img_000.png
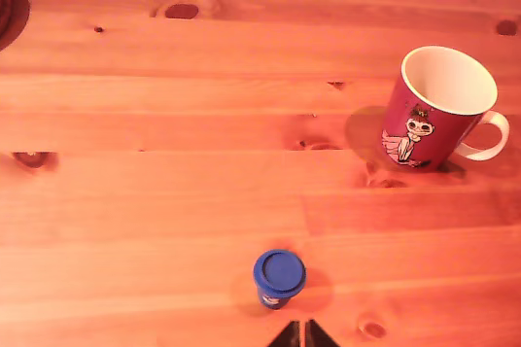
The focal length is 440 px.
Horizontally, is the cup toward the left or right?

Right

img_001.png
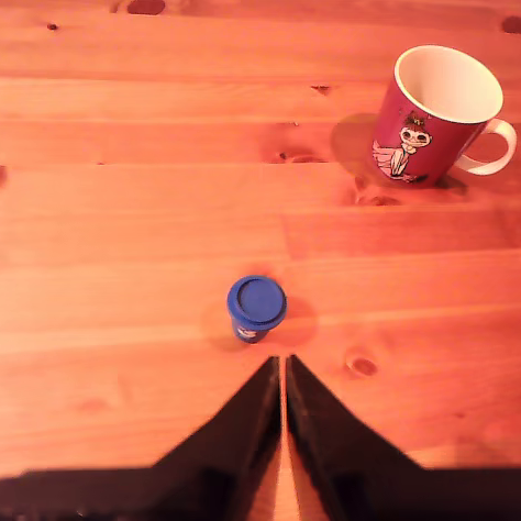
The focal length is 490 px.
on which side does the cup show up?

Right

